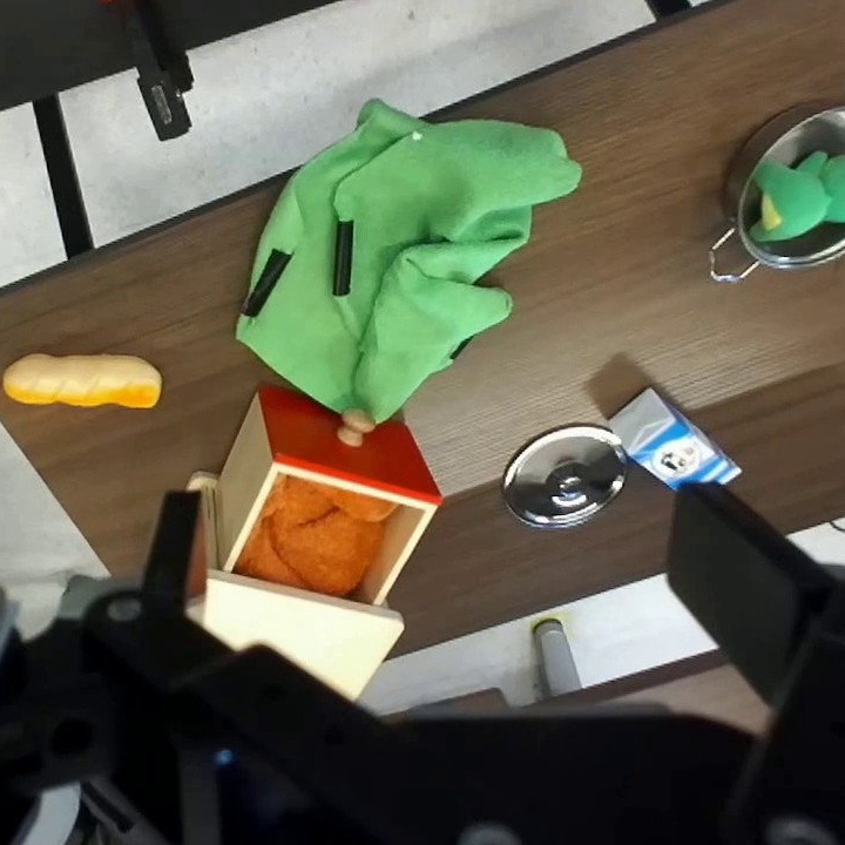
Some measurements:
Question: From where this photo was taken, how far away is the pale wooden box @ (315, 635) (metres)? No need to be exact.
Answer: Estimated at 0.59 m.

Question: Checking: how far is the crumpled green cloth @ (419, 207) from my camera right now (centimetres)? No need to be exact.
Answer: Estimated at 50 cm.

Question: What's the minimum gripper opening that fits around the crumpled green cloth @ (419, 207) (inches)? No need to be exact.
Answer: 8 in or so.

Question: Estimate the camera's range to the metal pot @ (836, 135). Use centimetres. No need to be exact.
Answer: It's roughly 51 cm from the lens.

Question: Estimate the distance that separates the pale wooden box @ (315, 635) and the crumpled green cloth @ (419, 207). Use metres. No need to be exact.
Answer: It's about 0.29 m.

